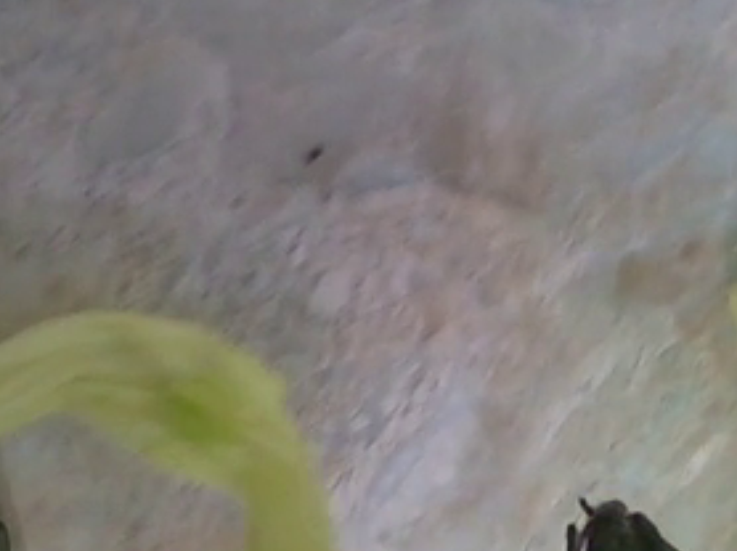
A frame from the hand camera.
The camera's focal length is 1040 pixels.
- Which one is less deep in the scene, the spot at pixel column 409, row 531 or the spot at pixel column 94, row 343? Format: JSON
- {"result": "spot at pixel column 94, row 343"}
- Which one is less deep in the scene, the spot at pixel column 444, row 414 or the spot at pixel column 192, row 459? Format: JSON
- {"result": "spot at pixel column 192, row 459"}
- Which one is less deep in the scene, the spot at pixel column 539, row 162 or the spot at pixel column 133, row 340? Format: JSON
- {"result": "spot at pixel column 133, row 340"}
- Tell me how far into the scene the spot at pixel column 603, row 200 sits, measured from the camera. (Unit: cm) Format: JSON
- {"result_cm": 12.3}
